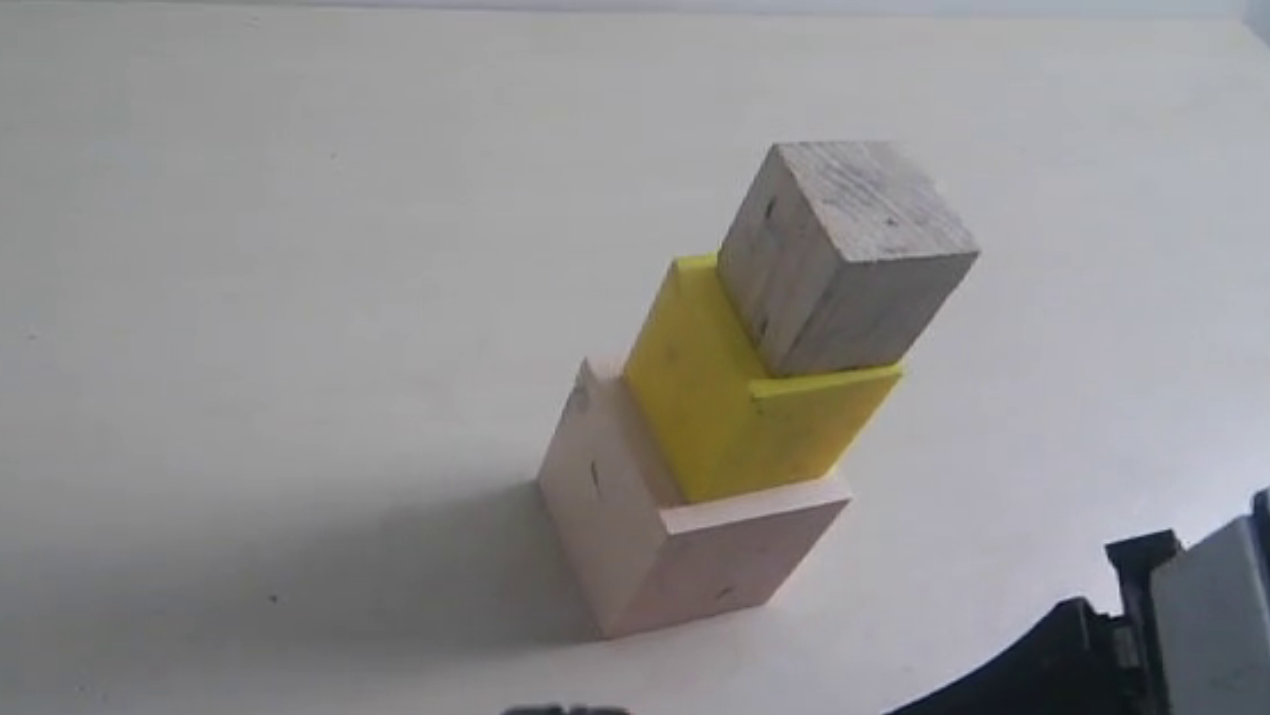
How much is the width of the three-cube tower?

8.6 centimeters

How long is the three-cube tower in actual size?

19.9 centimeters

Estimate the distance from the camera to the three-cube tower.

36.1 centimeters

